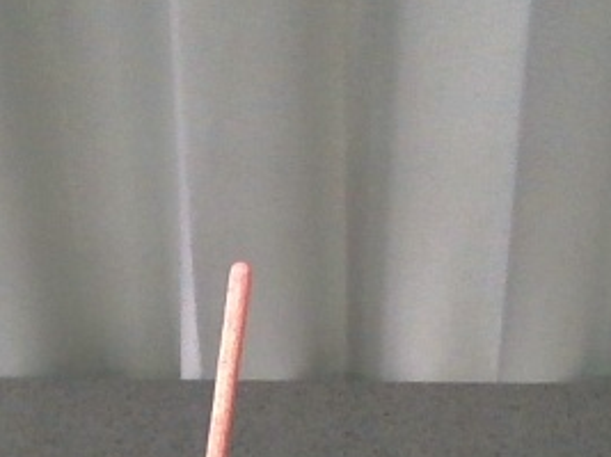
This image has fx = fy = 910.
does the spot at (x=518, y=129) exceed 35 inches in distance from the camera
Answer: No.
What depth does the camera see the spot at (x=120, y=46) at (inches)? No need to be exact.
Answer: 23 inches.
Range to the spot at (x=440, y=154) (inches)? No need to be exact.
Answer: 23 inches.
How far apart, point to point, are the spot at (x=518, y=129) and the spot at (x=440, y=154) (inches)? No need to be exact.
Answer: 2 inches.
